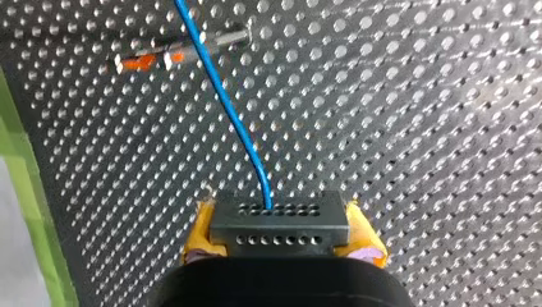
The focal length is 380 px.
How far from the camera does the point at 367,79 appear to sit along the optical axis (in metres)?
0.31

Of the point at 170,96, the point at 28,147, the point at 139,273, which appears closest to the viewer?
the point at 170,96

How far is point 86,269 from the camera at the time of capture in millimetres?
473

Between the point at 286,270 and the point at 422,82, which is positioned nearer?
the point at 286,270

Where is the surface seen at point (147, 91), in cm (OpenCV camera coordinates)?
(-11.8, -6.8, 36.3)

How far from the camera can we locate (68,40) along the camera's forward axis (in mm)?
360

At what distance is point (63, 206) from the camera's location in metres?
0.44

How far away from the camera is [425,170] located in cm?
33.4

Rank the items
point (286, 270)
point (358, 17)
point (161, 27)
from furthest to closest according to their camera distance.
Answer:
point (161, 27) > point (358, 17) > point (286, 270)

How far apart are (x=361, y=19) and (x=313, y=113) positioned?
0.08 meters

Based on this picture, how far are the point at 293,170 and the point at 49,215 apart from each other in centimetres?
29.9

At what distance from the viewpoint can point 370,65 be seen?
0.31 meters

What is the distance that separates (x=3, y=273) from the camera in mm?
520

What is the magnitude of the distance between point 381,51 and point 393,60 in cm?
1.2

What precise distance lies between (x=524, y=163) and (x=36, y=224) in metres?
0.51

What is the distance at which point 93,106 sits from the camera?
38.0cm

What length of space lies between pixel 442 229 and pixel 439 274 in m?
0.05

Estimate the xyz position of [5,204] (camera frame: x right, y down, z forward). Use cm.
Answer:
(-32.0, 4.8, 46.2)

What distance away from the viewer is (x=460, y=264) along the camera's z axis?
361 millimetres

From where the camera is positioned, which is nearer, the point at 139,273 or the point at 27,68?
the point at 27,68

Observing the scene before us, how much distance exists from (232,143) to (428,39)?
18.8cm

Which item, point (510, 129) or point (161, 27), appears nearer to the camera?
point (510, 129)

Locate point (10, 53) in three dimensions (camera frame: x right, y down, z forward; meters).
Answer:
(-0.256, -0.109, 0.376)
